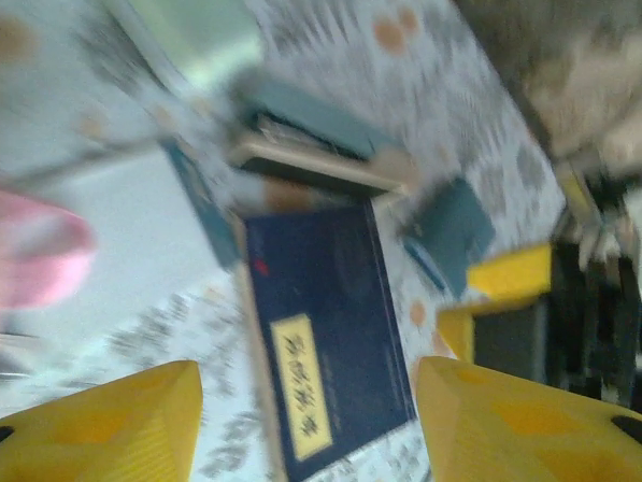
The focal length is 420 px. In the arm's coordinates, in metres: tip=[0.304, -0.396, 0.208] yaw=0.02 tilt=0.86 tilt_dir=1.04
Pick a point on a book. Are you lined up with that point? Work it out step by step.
Book: pixel (334, 385)
Where the gripper would land if it went straight down: (145, 349)
Error right in the picture ≈ 0.133 m
Error up in the picture ≈ -0.029 m
Picture right, in the arm's axes = (cos(yaw), sin(yaw)) = (cos(0.02), sin(0.02)) = (1.000, 0.020)
Picture up, in the arm's axes = (-sin(yaw), cos(yaw)) = (-0.020, 1.000)
Move = error right * picture right + error up * picture up = 0.133 * (1.000, 0.020) + (-0.029) * (-0.020, 1.000) = (0.134, -0.026) m
New position = tip + move = (0.304, -0.396) + (0.134, -0.026) = (0.438, -0.422) m
Length of the move = sqrt(0.134^2 + (-0.026)^2) = 0.136 m
Lined up (within 0.02 m)? 0.136 >= 0.02, so no
